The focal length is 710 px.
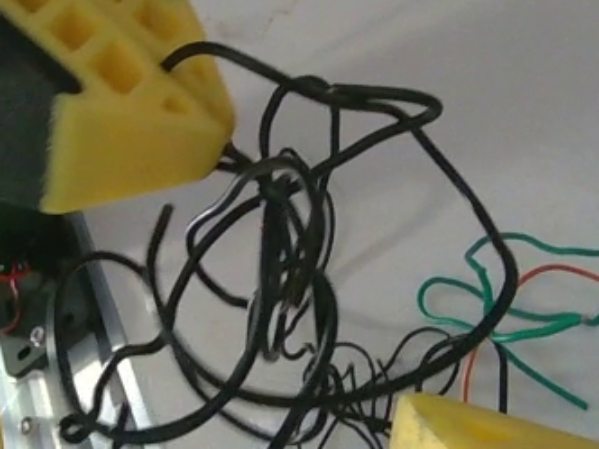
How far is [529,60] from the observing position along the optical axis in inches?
13.54

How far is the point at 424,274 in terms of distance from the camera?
32.8 cm

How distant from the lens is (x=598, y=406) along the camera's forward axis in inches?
11.07

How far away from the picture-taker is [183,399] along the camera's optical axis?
0.36 m

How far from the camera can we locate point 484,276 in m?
0.32

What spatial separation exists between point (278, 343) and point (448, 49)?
16.9 centimetres

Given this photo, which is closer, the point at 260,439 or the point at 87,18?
the point at 87,18

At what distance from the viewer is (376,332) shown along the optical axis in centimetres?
32.7

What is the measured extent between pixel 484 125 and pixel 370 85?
0.07m

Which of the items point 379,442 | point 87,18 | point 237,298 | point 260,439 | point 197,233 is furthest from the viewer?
point 197,233

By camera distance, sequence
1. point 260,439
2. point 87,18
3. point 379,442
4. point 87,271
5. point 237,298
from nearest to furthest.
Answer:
point 87,18 < point 379,442 < point 260,439 < point 237,298 < point 87,271

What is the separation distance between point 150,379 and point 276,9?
0.757ft

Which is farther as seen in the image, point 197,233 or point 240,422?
point 197,233

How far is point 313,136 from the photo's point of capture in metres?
0.38

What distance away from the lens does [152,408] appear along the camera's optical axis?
36.4 cm

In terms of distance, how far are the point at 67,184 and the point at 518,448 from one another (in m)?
0.10

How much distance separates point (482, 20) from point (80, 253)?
26.2 centimetres

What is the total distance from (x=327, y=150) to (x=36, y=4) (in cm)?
25.0

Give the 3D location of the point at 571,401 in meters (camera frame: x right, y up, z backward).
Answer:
(0.098, -0.064, -0.284)

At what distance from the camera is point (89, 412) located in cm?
38.0

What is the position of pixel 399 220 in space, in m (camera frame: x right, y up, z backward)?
(0.045, 0.002, -0.343)

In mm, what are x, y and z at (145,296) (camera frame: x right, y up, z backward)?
(-86, -41, -393)

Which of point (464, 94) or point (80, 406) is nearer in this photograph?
point (464, 94)
